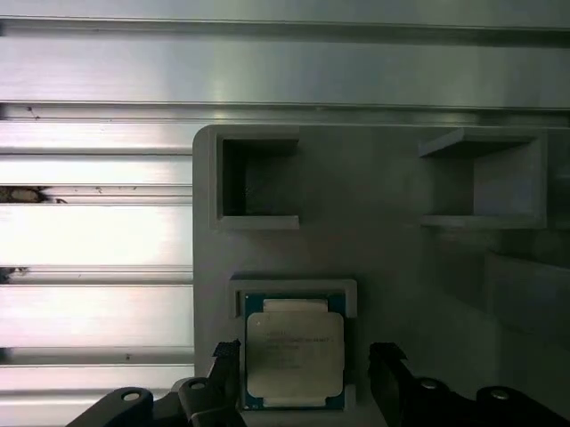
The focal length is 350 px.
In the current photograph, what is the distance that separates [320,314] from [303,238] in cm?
3.6

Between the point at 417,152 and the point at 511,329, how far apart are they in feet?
0.326

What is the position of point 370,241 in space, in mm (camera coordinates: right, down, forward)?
(41, 11, 168)

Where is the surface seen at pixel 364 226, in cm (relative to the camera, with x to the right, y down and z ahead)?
(3.8, 0.4, 16.8)

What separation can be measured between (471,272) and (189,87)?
16.4 centimetres

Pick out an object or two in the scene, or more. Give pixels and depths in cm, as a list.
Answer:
- grey tray (401, 267): 16.9 cm
- cpu (294, 357): 15.4 cm

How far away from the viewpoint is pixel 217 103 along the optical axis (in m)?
0.171

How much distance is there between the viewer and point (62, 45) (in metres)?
0.168

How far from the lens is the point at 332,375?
0.155 meters

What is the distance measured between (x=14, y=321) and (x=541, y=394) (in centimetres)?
26.3

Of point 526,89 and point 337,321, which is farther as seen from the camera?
point 526,89

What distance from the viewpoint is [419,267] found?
17.0 cm

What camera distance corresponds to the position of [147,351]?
0.174 m

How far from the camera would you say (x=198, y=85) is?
0.170m

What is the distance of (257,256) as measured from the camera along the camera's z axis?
167 mm

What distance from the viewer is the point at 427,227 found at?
16.9cm
